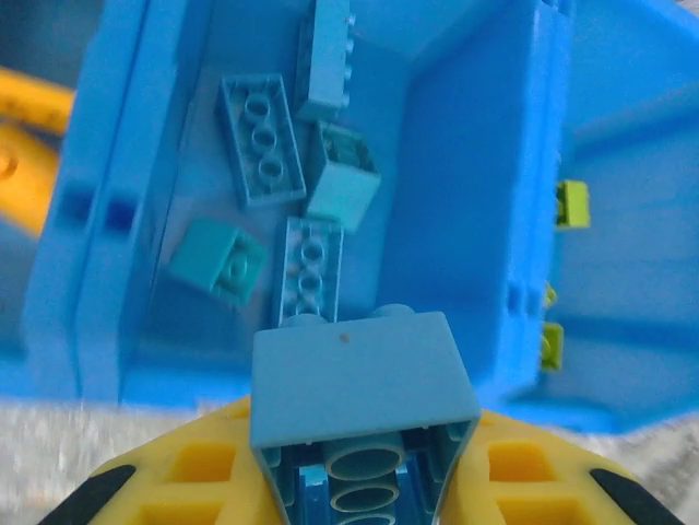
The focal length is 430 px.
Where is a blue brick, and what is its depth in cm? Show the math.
Location: (251, 106)
Edge pixels: (245, 76), (273, 203)
Size in pixels = sqrt((273 - 245)**2 + (203 - 76)**2) = 130 px
True size ~ 6.6 cm
Distance from the camera = focal length * true size / size in pixels = 430 * 6.6 / 130 = 21.8 cm
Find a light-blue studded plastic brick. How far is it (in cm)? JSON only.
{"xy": [323, 71], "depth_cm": 22.5}
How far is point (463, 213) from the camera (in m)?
0.204
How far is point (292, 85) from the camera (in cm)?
24.7
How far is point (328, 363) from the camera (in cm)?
6.6
